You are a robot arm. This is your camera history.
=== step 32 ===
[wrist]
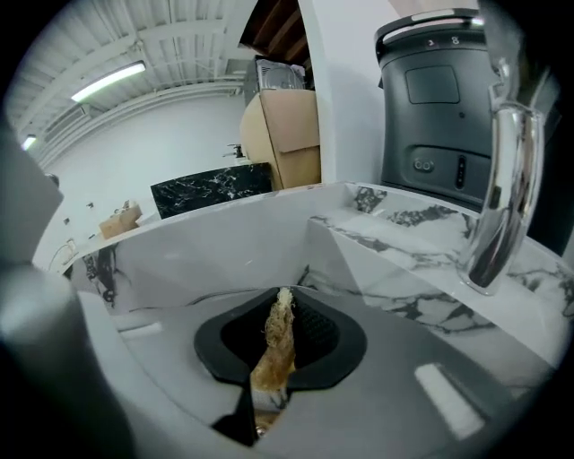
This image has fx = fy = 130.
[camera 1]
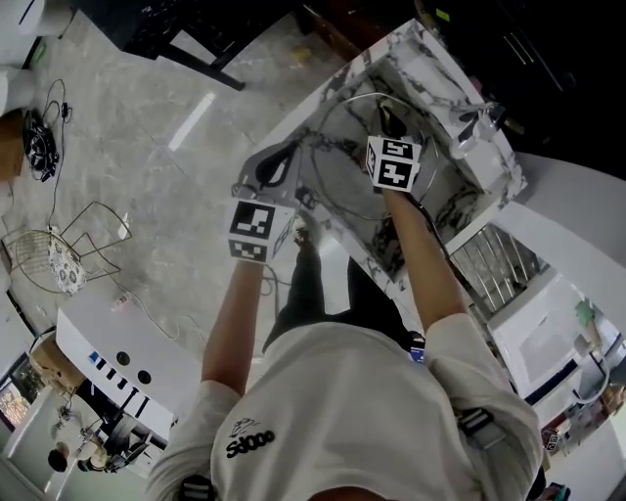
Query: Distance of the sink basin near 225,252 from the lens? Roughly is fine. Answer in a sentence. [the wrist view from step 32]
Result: Looking through the camera, the sink basin near 225,252 is about 0.15 meters away.
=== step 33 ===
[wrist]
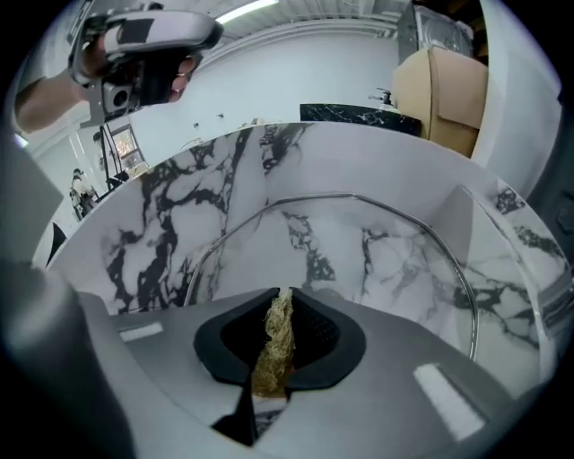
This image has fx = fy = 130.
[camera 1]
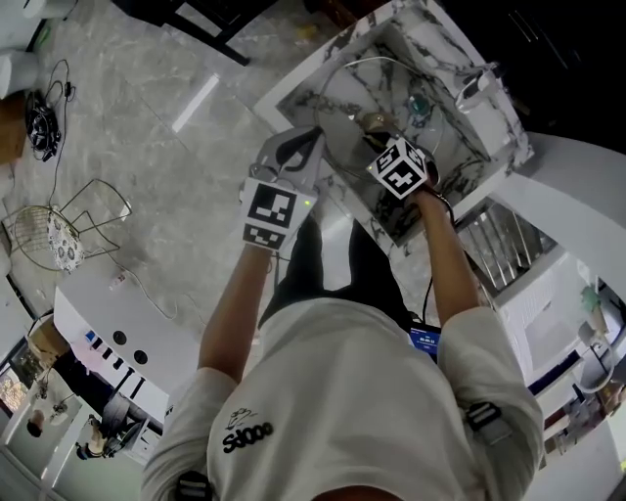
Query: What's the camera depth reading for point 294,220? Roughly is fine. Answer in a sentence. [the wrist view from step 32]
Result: Point 294,220 lies at roughly 0.18 meters from the camera.
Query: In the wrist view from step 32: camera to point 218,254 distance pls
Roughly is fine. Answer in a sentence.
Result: The camera is separated from point 218,254 by 0.14 meters.
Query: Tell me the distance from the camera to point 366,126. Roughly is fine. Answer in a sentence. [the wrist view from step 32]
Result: The distance from the camera to point 366,126 is 0.51 meters.
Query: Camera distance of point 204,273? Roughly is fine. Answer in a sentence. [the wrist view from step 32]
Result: As far as I can tell, point 204,273 is 0.14 meters from the camera.
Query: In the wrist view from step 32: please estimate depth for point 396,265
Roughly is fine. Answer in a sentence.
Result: The scene depth at point 396,265 is 0.09 meters.
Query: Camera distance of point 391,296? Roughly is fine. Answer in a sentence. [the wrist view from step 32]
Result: The scene depth at point 391,296 is 0.10 meters.
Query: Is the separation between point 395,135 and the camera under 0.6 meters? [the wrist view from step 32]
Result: yes
